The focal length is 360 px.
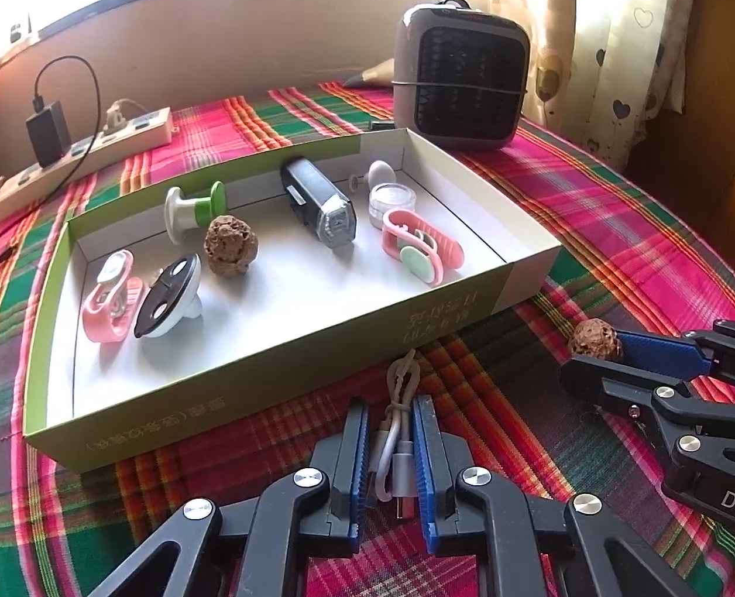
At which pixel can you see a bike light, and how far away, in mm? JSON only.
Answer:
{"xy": [319, 204], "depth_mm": 182}

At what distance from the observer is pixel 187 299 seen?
14.0cm

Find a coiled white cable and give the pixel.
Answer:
(403, 471)

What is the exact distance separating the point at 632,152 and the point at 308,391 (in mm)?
1064

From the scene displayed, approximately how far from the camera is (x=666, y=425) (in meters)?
0.078

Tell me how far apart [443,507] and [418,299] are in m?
0.073

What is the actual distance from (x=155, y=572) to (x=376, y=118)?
403mm

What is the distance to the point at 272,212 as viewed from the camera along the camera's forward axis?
8.54 inches

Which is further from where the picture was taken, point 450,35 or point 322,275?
point 450,35

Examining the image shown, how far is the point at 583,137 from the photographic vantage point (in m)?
0.733

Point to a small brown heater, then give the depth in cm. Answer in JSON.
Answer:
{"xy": [462, 87], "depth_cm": 25.4}

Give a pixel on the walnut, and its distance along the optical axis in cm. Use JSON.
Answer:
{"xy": [594, 337], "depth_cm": 12.6}

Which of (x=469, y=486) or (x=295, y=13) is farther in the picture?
(x=295, y=13)

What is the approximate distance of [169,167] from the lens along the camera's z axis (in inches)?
10.57

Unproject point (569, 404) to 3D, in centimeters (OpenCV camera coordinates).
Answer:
(8.8, 4.6, 13.5)

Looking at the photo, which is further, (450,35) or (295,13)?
(295,13)

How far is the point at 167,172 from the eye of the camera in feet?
0.864

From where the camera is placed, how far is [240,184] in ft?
0.689

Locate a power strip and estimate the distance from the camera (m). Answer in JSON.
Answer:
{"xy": [106, 149], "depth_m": 0.284}

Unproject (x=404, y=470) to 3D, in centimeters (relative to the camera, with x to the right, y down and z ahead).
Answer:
(1.0, 5.0, 9.6)

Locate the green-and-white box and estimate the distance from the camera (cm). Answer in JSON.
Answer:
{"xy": [272, 380], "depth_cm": 11.7}

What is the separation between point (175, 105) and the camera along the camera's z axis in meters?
0.444

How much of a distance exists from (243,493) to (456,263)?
143 mm
